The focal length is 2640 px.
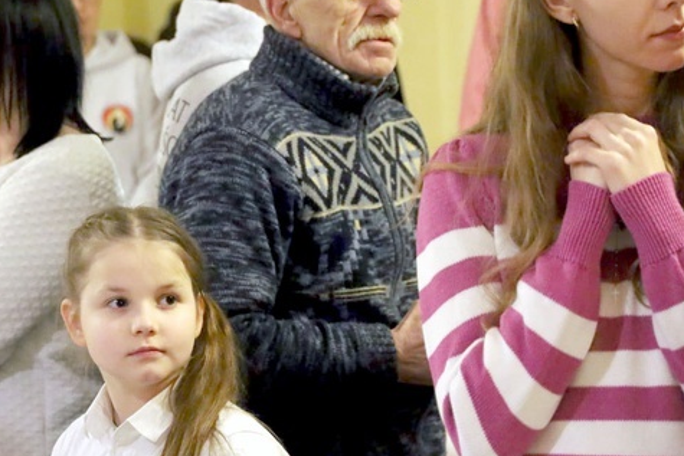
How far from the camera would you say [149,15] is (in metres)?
16.2

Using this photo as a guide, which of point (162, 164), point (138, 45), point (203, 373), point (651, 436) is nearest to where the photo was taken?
point (651, 436)

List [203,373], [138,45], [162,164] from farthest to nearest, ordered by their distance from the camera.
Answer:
1. [138,45]
2. [162,164]
3. [203,373]

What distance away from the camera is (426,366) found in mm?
4028

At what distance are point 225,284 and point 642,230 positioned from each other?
1.18 meters

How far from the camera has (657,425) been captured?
2937 mm

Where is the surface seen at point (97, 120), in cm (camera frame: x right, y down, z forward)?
(-90, -40, 972)

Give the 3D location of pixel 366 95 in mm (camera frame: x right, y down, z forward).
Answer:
(40, -214, 4276)

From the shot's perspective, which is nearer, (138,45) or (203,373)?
(203,373)

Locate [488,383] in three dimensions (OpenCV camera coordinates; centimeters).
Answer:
(16, 17, 295)

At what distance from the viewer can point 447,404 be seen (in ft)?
10.0

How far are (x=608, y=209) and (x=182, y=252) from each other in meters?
0.99

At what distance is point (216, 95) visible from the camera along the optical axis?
432 cm

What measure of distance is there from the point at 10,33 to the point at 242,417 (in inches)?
49.0

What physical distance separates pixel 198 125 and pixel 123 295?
1.73 ft

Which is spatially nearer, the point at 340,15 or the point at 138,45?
the point at 340,15

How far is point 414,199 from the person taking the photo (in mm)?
4178

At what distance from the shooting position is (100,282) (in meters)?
3.79

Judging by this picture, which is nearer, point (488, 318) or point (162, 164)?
point (488, 318)

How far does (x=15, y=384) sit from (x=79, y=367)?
0.38ft

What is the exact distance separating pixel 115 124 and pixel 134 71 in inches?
22.0

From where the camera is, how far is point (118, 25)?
1624 cm

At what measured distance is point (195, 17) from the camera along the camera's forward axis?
18.5 ft
